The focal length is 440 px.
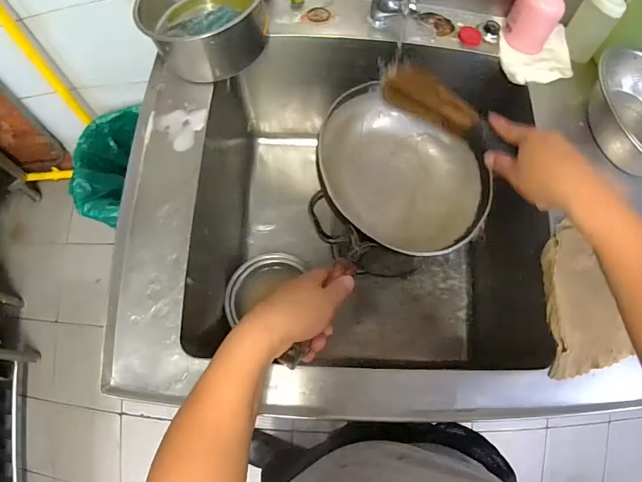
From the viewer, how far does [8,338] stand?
140.7cm

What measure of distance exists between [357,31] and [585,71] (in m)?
0.439

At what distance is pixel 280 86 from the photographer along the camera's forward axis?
0.902 meters

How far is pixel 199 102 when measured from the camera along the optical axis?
0.636m

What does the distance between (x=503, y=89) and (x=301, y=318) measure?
55.8cm

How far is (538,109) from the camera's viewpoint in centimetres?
63.4

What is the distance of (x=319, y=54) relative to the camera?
85.6cm

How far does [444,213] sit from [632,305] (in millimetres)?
407

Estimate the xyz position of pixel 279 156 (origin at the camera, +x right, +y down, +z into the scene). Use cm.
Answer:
(-10.0, -20.6, 104.6)

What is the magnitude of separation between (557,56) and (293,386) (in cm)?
74.1

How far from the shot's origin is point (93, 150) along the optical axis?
1054 millimetres

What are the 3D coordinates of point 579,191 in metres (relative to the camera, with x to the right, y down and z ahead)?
(0.236, -0.050, 0.347)

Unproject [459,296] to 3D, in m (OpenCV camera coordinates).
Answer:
(0.295, 0.115, 0.893)

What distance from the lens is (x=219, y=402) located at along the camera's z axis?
0.357 metres

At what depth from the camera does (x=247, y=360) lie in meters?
0.378

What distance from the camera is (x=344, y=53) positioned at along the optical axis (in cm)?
85.1
